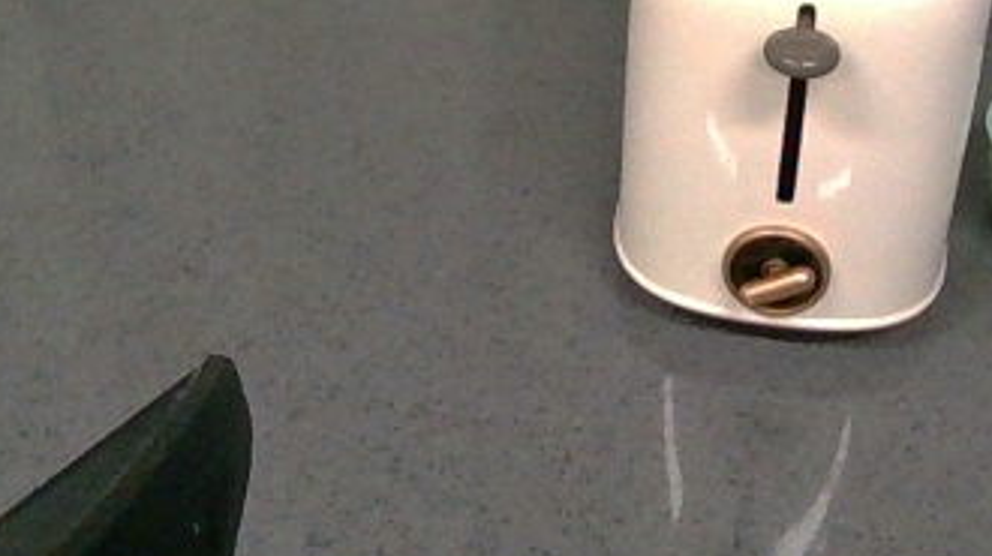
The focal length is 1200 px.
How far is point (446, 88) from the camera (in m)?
0.646
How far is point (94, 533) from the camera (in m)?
0.076
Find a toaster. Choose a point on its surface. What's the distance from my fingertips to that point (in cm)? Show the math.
Where the fingertips would meet: pixel (714, 408), depth ≈ 10.2 cm
Toaster: pixel (807, 34), depth ≈ 37.6 cm
Ahead = object depth − fingertip depth = 37.6 − 10.2 = 27.4 cm
Right of the fingertips ≈ 5.3 cm
Down from the fingertips ≈ -5.9 cm
Distance = √(ahead² + right² + down²) = √(27.4² + 5.3² + (-5.9)²) = 28.5 cm
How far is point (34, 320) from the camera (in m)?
0.476
